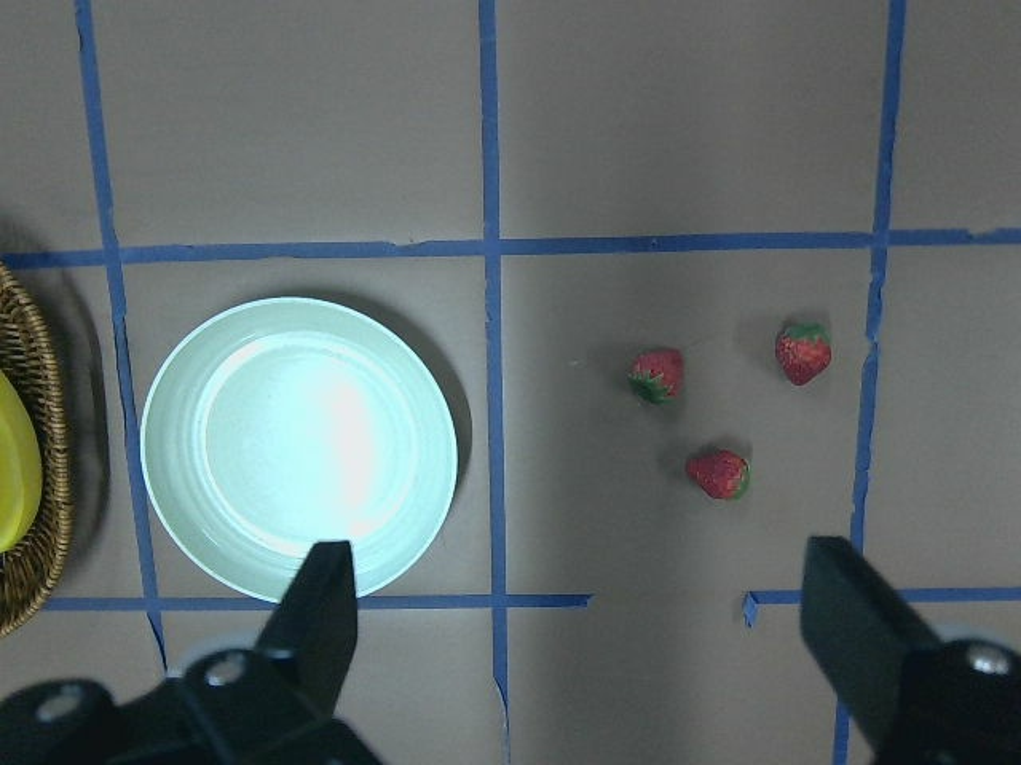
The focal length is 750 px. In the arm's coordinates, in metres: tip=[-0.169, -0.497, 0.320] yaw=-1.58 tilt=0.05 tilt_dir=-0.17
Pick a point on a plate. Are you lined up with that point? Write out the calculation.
Plate: pixel (299, 429)
Spot straight below the gripper: (549, 360)
Offset right in the image ≈ -0.162 m
Offset up in the image ≈ -0.041 m
Image right, in the arm's axes = (cos(yaw), sin(yaw)) = (cos(-1.58), sin(-1.58)) = (-0.009, -1.000)
Image up, in the arm's axes = (-sin(yaw), cos(yaw)) = (1.000, -0.009)
Move = offset right × image right + offset up × image up = -0.162 × (-0.009, -1.000) + (-0.041) × (1.000, -0.009) = (-0.040, 0.162) m
Goal = tip + move = (-0.169, -0.497) + (-0.040, 0.162) = (-0.209, -0.335) m
Distance to move = √((-0.040)² + 0.162²) = 0.167 m
Lined up (within 0.02 m)? 0.167 ≥ 0.02, so no
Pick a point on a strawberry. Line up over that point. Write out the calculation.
Strawberry: pixel (803, 343)
Spot straight below the gripper: (549, 360)
Offset right in the image ≈ 0.149 m
Offset up in the image ≈ 0.011 m
Image right, in the arm's axes = (cos(yaw), sin(yaw)) = (cos(-1.58), sin(-1.58)) = (-0.009, -1.000)
Image up, in the arm's axes = (-sin(yaw), cos(yaw)) = (1.000, -0.009)
Move = offset right × image right + offset up × image up = 0.149 × (-0.009, -1.000) + 0.011 × (1.000, -0.009) = (0.010, -0.149) m
Goal = tip + move = (-0.169, -0.497) + (0.010, -0.149) = (-0.159, -0.646) m
Distance to move = √(0.010² + (-0.149)²) = 0.149 m
Lined up before the move (within 0.02 m)? 0.149 ≥ 0.02, so no
